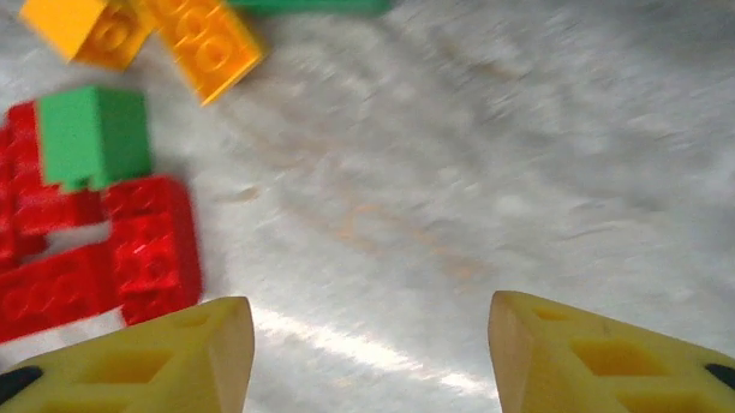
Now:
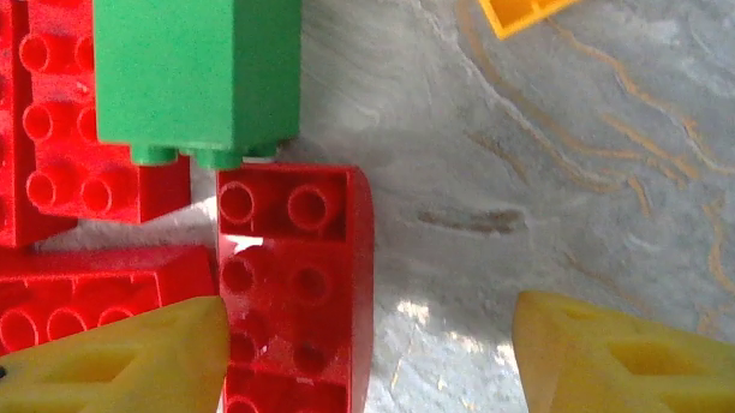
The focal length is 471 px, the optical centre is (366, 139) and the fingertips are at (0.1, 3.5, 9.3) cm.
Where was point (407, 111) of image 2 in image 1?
[200, 148]
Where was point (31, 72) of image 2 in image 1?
[14, 161]
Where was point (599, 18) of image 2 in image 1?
[270, 88]
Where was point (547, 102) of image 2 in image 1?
[258, 131]
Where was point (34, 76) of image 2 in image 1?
[15, 163]
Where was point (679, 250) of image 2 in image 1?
[325, 190]
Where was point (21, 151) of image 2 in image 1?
[10, 205]
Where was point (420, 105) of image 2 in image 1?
[205, 144]
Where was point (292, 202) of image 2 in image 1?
[135, 196]
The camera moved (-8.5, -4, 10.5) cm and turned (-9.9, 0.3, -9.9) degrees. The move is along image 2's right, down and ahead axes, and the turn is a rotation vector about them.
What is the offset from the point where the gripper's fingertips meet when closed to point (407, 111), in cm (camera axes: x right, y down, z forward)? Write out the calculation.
In image 1: (200, 148)
Lens distortion: small
Corrected for the turn = (200, 148) rotated by (9.9, -0.3, 9.9) degrees = (202, 37)
Shift in x = 202 − 407 = -205 px
Pixels from centre = 202 − 366 = -164 px
Depth = (focal length × move right − pixels from centre × move ahead) / shift = (471 × (-8.5) − (-164) × 10.5) / (-205) = (-4003.5 − (-1722)) / (-205) = -2281.5 / (-205) = 11.1 cm
Right of the camera = (x − centre x) × depth / focal length = (407 − 366) × 11.1 / 471 = 1.0 cm
Down from the camera = (y − centre y) × depth / focal length = (111 − 139) × 11.1 / 471 = -0.7 cm
From the fingertips = (right, down, depth) − fingertips = (1.0, -0.7, 11.1) − (0.1, 3.5, 9.3) = (0.9, -4.2, 1.8) cm
Between the fingers? no
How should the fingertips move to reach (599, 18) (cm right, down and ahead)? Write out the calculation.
In image 1: (270, 88)
Lens distortion: small
Corrected for the turn = (270, 88) rotated by (9.9, -0.3, 9.9) degrees = (282, -13)
Shift in x = 282 − 599 = -317 px
Pixels from centre = 282 − 366 = -84 px
Depth = (focal length × move right − pixels from centre × move ahead) / shift = (471 × (-8.5) − (-84) × 10.5) / (-317) = (-4003.5 − (-882)) / (-317) = -3121.5 / (-317) = 9.8 cm
Right of the camera = (x − centre x) × depth / focal length = (599 − 366) × 9.8 / 471 = 4.8 cm
Down from the camera = (y − centre y) × depth / focal length = (18 − 139) × 9.8 / 471 = -2.5 cm
From the fingertips = (right, down, depth) − fingertips = (4.8, -2.5, 9.8) − (0.1, 3.5, 9.3) = (4.7, -6.0, 0.5) cm
Between the fingers? no
